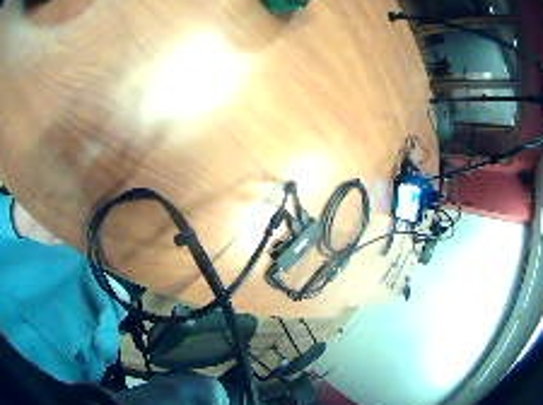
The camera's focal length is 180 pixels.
Q1. I need to know: is pixel (327, 237) over 69 cm from the camera? (yes/no)
A1. No.

Q2. From where this photo was taken, how far away is pixel (276, 87) in centimeters? Just the number.
A2. 19.8

Q3. What distance separates pixel (254, 25) from the camera in centimeters? Just the number.
A3. 15.3

Q4. the depth at pixel (223, 155) in centimeters? Just the number.
A4. 18.3

